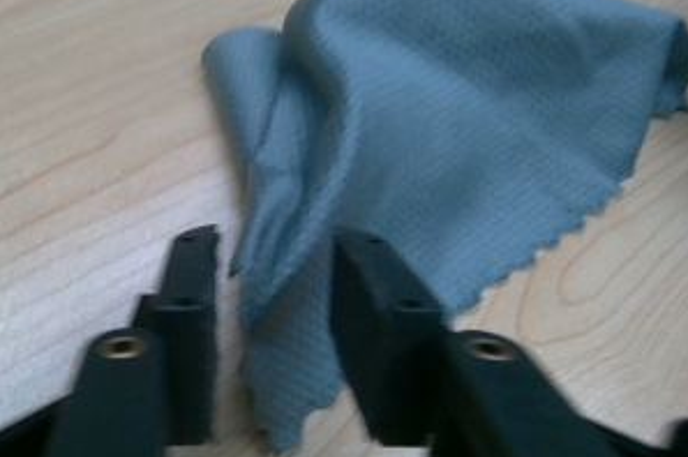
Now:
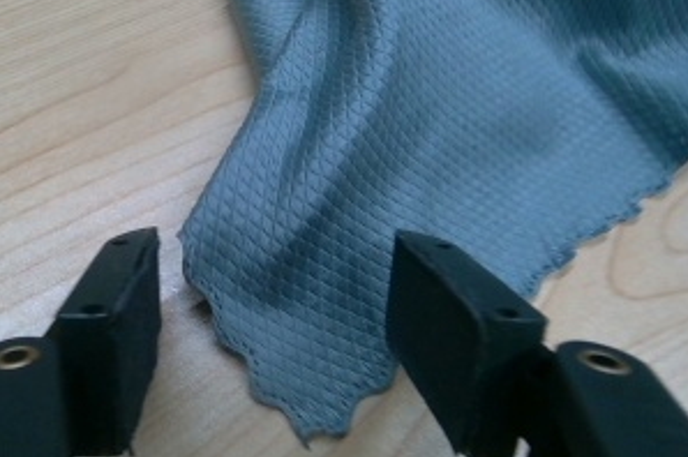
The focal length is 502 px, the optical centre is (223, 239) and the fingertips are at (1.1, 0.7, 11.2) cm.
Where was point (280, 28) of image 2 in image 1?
[258, 106]
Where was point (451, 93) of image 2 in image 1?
[404, 155]
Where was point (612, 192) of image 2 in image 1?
[517, 244]
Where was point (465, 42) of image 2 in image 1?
[416, 110]
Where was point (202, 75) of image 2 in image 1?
[183, 142]
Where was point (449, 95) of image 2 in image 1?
[402, 157]
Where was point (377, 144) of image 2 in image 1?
[350, 201]
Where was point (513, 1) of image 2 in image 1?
[458, 69]
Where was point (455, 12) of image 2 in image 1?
[409, 84]
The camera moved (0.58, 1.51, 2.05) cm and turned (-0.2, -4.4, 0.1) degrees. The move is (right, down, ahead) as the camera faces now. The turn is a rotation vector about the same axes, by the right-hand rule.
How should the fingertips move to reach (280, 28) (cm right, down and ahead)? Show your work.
Same point in image 1: (258, 106)
Lens distortion: small
Corrected for the turn = (258, 106) rotated by (0.2, 4.4, -0.1) degrees = (297, 103)
Shift in y = 103 - 28 = 75 px
Pixels from centre = 103 - 239 = -136 px
Depth = (focal length * move down - pixels from centre * move ahead) / shift = (502 * 1.51 - (-136) * 2.05) / 75 = (758.02 - (-278.8)) / 75 = 1036.82 / 75 = 13.8 cm
Right of the camera = (x - centre x) * depth / focal length = (280 - 223) * 13.8 / 502 = 1.6 cm
Down from the camera = (y - centre y) * depth / focal length = (28 - 239) * 13.8 / 502 = -5.8 cm
Offset = (right, down, depth) - fingertips = (1.6, -5.8, 13.8) - (1.1, 0.7, 11.2) = (0.5, -6.5, 2.6) cm
Would closing now pinch that exact spot? no
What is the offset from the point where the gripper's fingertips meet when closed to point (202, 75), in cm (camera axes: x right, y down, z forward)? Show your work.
Same point in image 1: (183, 142)
Lens distortion: small
Corrected for the turn = (183, 142) rotated by (0.2, 4.4, -0.1) degrees = (221, 141)
Shift in y = 141 - 75 = 66 px
Pixels from centre = 141 - 239 = -98 px
Depth = (focal length * move down - pixels from centre * move ahead) / shift = (502 * 1.51 - (-98) * 2.05) / 66 = (758.02 - (-200.9)) / 66 = 958.92 / 66 = 14.5 cm
Right of the camera = (x - centre x) * depth / focal length = (202 - 223) * 14.5 / 502 = -0.6 cm
Down from the camera = (y - centre y) * depth / focal length = (75 - 239) * 14.5 / 502 = -4.7 cm
Offset = (right, down, depth) - fingertips = (-0.6, -4.7, 14.5) - (1.1, 0.7, 11.2) = (-1.7, -5.4, 3.3) cm
Would closing now pinch that exact spot? no
